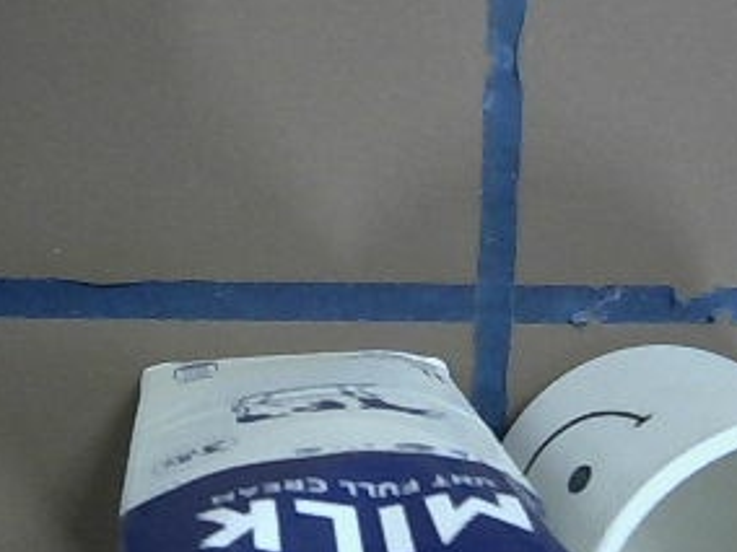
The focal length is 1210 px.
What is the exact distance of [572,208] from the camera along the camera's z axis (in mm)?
306

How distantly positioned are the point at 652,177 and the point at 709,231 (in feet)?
0.070

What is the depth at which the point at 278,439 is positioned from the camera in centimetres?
21.2

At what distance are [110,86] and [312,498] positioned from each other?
0.135 metres

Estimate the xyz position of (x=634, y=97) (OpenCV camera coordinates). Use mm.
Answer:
(67, -45, 304)

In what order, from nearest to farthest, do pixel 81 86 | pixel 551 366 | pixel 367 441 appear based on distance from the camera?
1. pixel 367 441
2. pixel 81 86
3. pixel 551 366

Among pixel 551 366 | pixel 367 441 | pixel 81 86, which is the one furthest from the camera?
pixel 551 366

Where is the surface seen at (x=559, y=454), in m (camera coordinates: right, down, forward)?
(0.043, 0.040, 0.271)

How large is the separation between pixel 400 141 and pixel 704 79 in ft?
0.261

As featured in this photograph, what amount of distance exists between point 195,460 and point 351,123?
113 mm

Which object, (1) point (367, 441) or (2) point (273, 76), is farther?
(2) point (273, 76)

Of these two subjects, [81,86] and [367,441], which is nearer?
[367,441]

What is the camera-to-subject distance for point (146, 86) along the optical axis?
28.5cm

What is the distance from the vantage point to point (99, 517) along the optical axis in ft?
0.974

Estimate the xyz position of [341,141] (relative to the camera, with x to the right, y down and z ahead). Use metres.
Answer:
(-0.007, -0.033, 0.294)

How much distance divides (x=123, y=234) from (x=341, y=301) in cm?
5.6

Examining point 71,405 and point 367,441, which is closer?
point 367,441

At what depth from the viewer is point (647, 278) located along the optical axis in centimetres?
31.1

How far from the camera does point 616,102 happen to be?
30.4 cm

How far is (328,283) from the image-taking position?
11.74 inches

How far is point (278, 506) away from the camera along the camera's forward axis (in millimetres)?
186

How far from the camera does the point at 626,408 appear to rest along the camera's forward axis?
0.875 ft

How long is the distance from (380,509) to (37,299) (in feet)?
0.439
